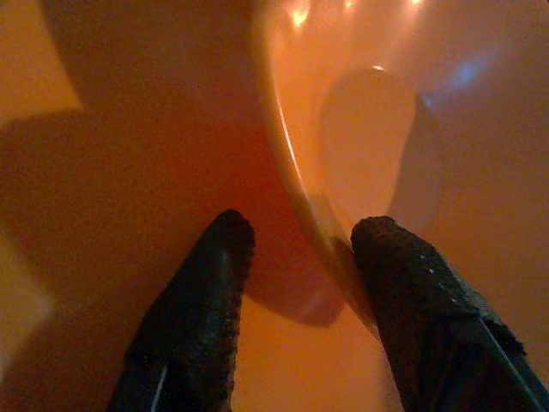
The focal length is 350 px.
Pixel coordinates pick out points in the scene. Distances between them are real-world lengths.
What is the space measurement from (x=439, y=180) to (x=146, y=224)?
0.412ft

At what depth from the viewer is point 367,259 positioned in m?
0.088

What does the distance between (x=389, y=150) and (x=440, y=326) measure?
0.092 metres

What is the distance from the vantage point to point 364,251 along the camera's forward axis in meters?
0.089

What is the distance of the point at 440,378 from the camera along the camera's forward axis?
62 mm

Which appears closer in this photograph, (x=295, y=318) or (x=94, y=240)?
(x=94, y=240)

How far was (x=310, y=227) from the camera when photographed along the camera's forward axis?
8.8 centimetres

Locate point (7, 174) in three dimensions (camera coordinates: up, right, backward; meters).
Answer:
(0.008, -0.063, -0.081)

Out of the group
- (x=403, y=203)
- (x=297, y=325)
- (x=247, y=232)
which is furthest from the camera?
(x=403, y=203)

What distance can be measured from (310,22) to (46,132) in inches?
3.13

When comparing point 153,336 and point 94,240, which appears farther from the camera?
point 94,240

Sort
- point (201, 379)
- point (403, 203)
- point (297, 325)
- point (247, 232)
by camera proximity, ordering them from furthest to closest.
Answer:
point (403, 203)
point (297, 325)
point (247, 232)
point (201, 379)

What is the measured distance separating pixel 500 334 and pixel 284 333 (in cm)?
5.9

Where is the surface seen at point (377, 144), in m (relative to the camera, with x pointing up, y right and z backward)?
(0.025, 0.040, -0.137)

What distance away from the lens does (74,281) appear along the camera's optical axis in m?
0.082

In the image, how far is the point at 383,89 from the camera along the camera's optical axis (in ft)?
0.466

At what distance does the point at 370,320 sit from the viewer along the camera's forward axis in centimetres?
8.7

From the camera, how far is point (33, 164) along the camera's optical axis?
0.280 ft

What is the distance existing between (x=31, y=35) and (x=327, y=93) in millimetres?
92

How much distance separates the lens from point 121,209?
0.307 feet

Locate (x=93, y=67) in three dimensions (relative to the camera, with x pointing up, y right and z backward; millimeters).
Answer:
(43, -55, -103)

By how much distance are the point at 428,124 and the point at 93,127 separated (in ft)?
0.436

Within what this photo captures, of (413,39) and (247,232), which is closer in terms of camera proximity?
(247,232)
